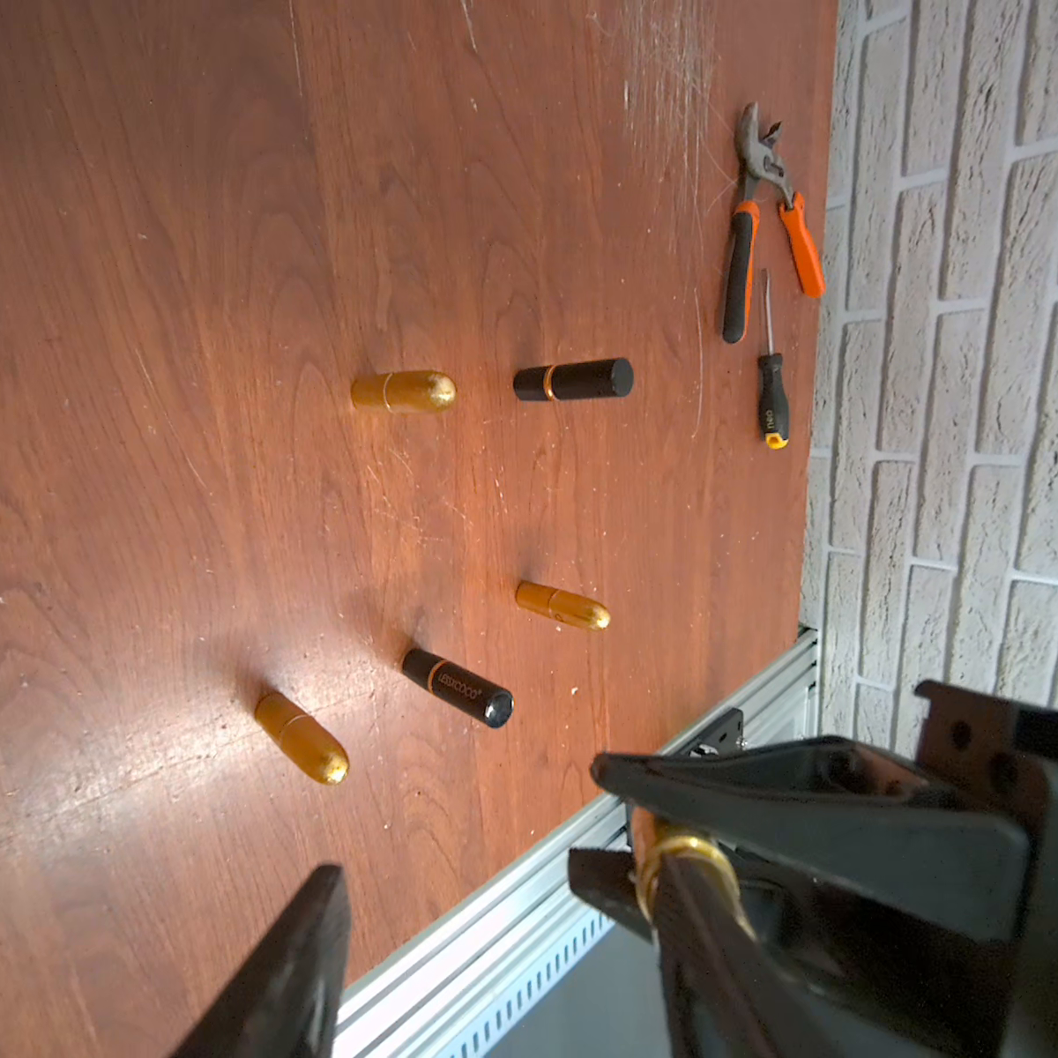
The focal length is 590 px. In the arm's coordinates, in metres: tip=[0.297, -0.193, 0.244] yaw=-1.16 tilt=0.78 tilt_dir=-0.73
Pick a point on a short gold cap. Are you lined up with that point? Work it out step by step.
Short gold cap: pixel (301, 736)
Spot straight below the gripper: (160, 598)
Offset right in the picture ≈ 0.042 m
Offset up in the picture ≈ -0.060 m
Picture right, in the arm's axes = (cos(yaw), sin(yaw)) = (cos(-1.16), sin(-1.16)) = (0.399, -0.917)
Picture up, in the arm's axes = (-sin(yaw), cos(yaw)) = (0.917, 0.399)
Move = offset right × picture right + offset up × picture up = 0.042 × (0.399, -0.917) + (-0.060) × (0.917, 0.399) = (-0.038, -0.062) m
Goal = tip + move = (0.297, -0.193) + (-0.038, -0.062) = (0.259, -0.255) m
Distance to move = √((-0.038)² + (-0.062)²) = 0.073 m
Lined up (within 0.02 m)? 0.073 ≥ 0.02, so no
